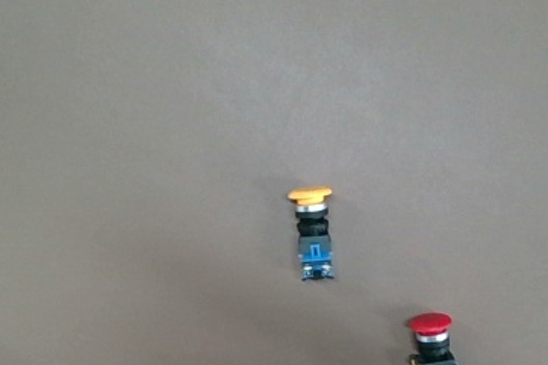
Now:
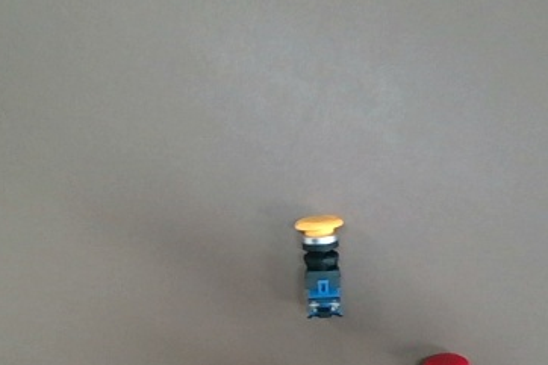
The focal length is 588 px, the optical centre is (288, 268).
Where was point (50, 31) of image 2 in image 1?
[61, 24]
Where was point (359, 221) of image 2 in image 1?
[346, 191]
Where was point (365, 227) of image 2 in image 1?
[352, 196]
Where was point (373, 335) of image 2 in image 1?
[362, 297]
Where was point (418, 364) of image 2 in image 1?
[405, 323]
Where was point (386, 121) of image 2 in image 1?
[369, 99]
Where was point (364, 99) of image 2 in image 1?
[348, 79]
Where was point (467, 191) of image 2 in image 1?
[444, 161]
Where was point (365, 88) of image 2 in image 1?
[349, 69]
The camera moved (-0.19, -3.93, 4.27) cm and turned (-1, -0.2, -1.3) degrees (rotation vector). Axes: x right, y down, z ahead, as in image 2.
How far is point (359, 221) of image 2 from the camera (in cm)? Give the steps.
Match in image 1: (346, 191)
Lens distortion: small
Without the rotation = (346, 191) rotated by (1, 0.2, 1.3) degrees = (350, 182)
Parallax in y = 182 − 221 = -39 px
Pixels from centre = 182 − 268 = -86 px
Depth = (focal length × move down − pixels from centre × move ahead) / parallax = (588 × (-3.93) − (-86) × 4.27) / (-39) = (-2310.84 − (-367.22)) / (-39) = -1943.62 / (-39) = 49.8 cm
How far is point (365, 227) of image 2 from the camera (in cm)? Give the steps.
Match in image 1: (352, 196)
Lens distortion: small
Without the rotation = (352, 196) rotated by (1, 0.2, 1.3) degrees = (356, 187)
Parallax in y = 187 − 227 = -40 px
Pixels from centre = 187 − 268 = -81 px
Depth = (focal length × move down − pixels from centre × move ahead) / parallax = (588 × (-3.93) − (-81) × 4.27) / (-40) = (-2310.84 − (-345.87)) / (-40) = -1964.97 / (-40) = 49.1 cm
